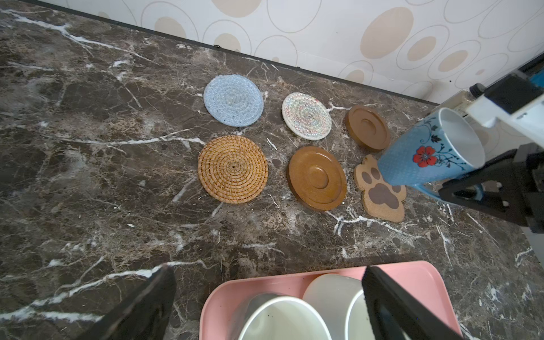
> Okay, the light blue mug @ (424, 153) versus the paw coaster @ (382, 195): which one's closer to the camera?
That would be the light blue mug.
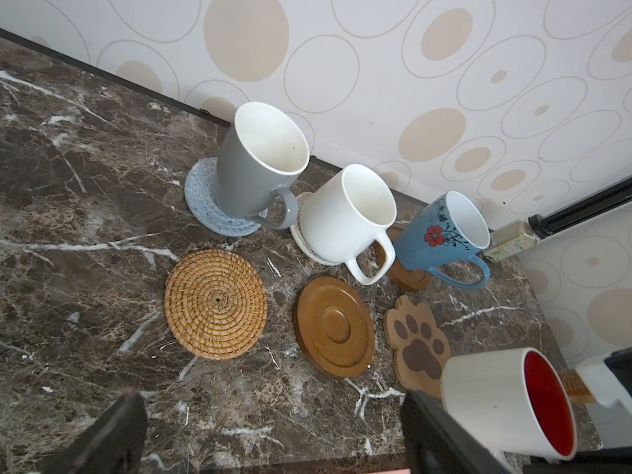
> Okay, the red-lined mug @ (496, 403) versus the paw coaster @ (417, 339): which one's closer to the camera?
That would be the red-lined mug.
